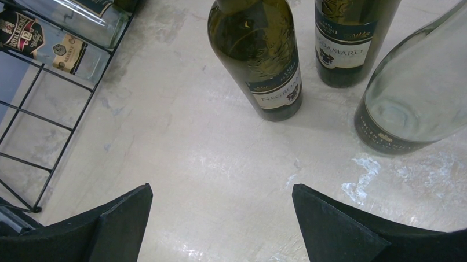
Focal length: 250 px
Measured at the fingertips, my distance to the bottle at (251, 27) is 0.118 m.
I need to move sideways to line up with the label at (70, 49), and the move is 0.272 m left.
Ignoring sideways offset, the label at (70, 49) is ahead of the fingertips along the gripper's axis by 0.344 m.
